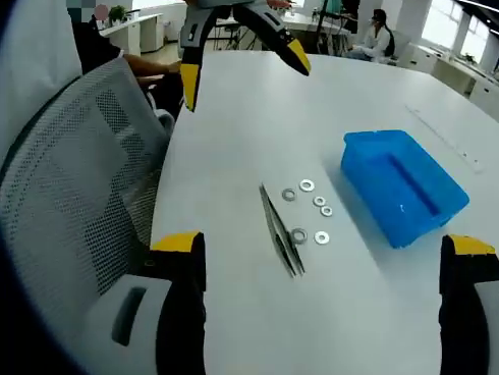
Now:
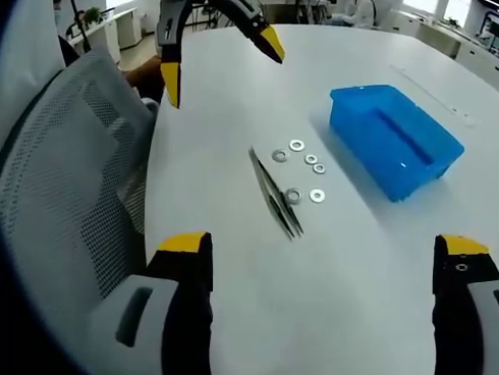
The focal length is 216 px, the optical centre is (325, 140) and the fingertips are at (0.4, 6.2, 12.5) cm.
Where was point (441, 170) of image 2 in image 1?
[445, 220]
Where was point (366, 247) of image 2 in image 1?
[365, 290]
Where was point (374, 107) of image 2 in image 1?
[386, 152]
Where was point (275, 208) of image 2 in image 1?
[280, 246]
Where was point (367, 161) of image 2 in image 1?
[374, 207]
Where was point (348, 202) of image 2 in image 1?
[352, 246]
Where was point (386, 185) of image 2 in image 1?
[390, 233]
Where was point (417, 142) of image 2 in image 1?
[425, 190]
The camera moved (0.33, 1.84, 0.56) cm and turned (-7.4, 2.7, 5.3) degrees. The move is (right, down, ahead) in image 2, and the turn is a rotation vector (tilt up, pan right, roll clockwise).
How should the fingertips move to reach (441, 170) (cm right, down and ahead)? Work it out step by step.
Same point in image 1: (445, 220)
Lens distortion: too large to triangulate
Estimated depth ≈ 21.2 cm
Right of the camera ≈ 12.8 cm
Down from the camera ≈ 3.3 cm
Offset = (right, down, depth) - fingertips = (12.8, 3.3, 21.2) - (0.4, 6.2, 12.5) = (12.4, -2.9, 8.7) cm
Between the fingers? no
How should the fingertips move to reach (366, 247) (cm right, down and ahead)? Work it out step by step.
Same point in image 1: (365, 290)
Lens distortion: too large to triangulate
Estimated depth ≈ 18.5 cm
Right of the camera ≈ 3.9 cm
Down from the camera ≈ 10.1 cm
Offset = (right, down, depth) - fingertips = (3.9, 10.1, 18.5) - (0.4, 6.2, 12.5) = (3.5, 3.9, 6.0) cm
Between the fingers? no
